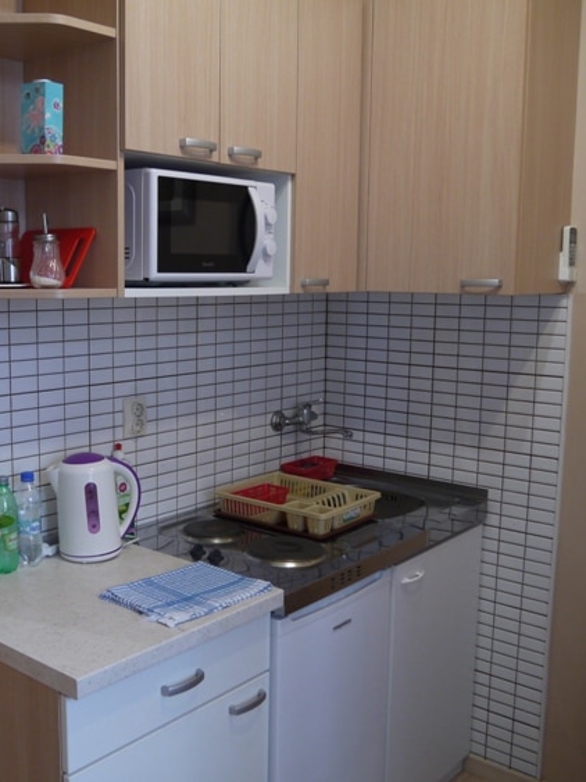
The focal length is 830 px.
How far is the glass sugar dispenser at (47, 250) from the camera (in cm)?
168.7
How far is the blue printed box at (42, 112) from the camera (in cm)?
166.4
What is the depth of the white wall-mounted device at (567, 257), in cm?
225.2
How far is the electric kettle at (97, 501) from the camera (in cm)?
194.3
